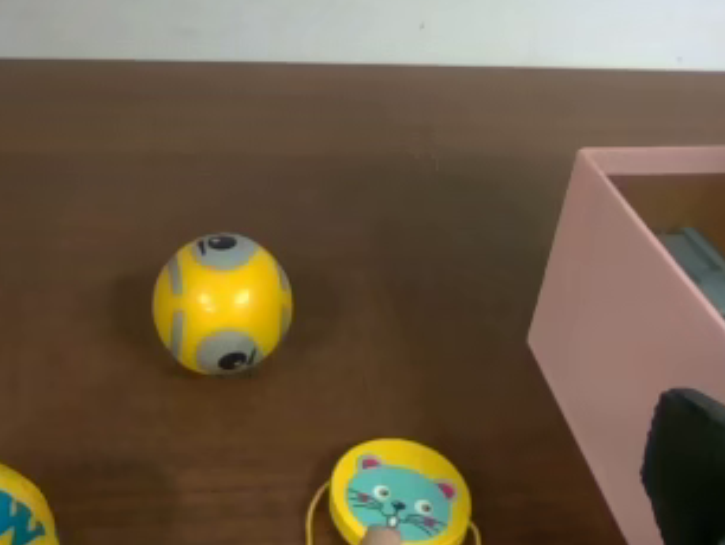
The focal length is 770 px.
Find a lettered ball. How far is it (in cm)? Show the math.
Position in the image: (221, 287)
Edge pixels: (172, 354), (271, 255)
Span in the image = √((271 − 172)² + (354 − 255)²) = 140 px
Real span ≈ 5.7 cm
Distance = focal length × real span ÷ span in the image = 770 × 5.7 ÷ 140 = 31.4 cm
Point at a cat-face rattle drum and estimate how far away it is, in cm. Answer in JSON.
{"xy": [399, 494], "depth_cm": 27.3}
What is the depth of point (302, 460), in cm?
29.6
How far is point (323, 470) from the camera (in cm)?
29.2
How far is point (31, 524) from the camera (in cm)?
22.2
